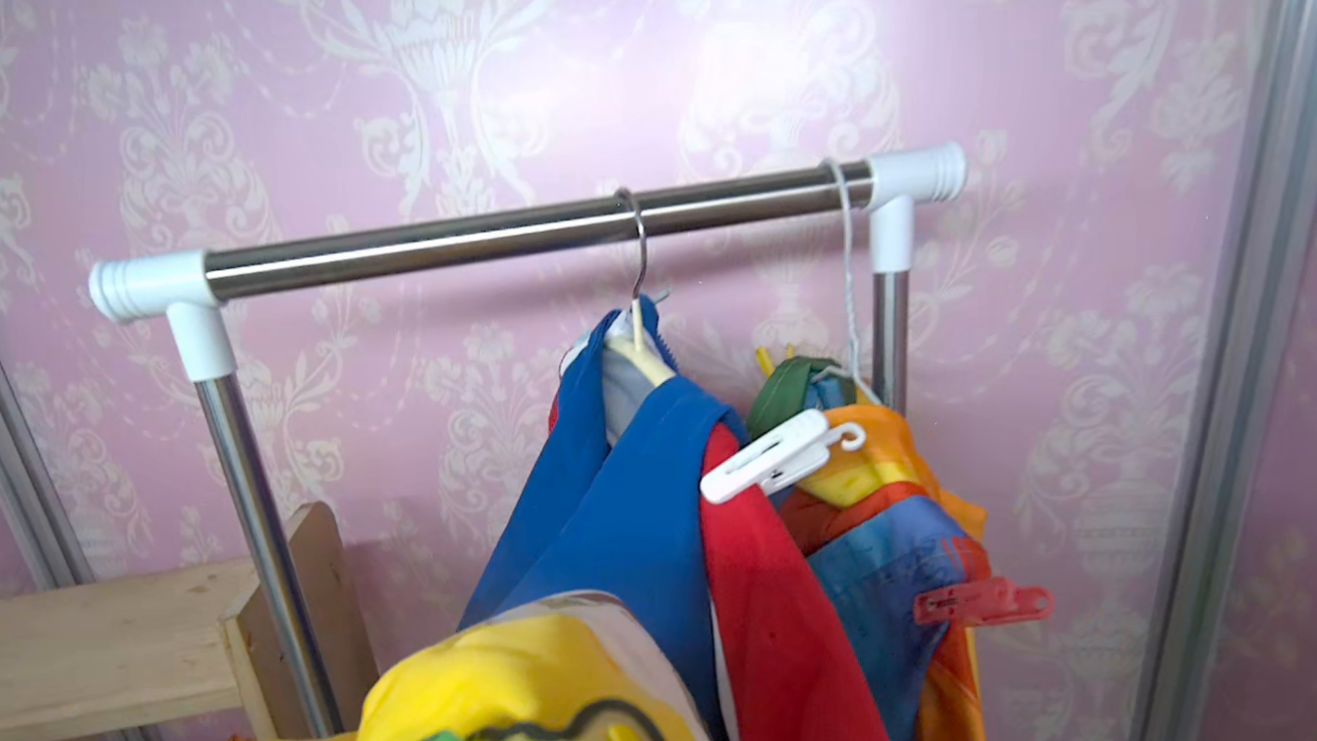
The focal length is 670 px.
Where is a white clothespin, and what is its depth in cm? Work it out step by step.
Location: (787, 455)
Opposite edges: (706, 500), (833, 427)
Apparent span = sqrt((833 - 706)^2 + (500 - 427)^2) = 146 px
True span ≈ 6.6 cm
Distance from the camera = focal length * true span / apparent span = 670 * 6.6 / 146 = 30.3 cm
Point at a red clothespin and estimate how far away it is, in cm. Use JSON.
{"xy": [987, 602], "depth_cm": 30.7}
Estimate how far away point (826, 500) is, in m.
0.364
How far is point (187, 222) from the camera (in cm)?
65.4
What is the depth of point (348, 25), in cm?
56.3
